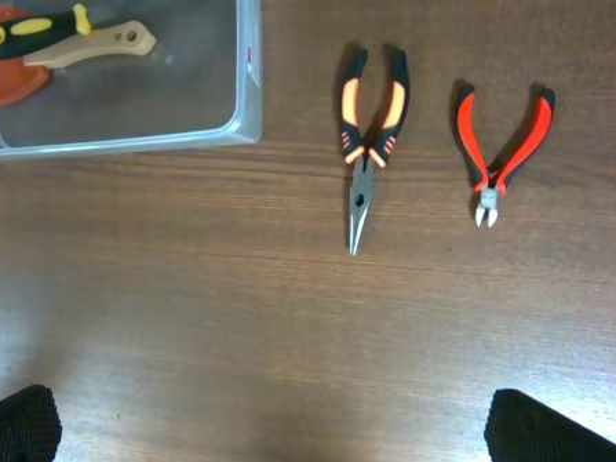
- Compared with panning right, does panning the camera left carry less or more chance of the container seen at (175, 98) blocking the middle of the view?
- more
- If a grasp were aimed at the exact centre of this view, on which side of the gripper would the container seen at (175, 98) be, left or right?
- left
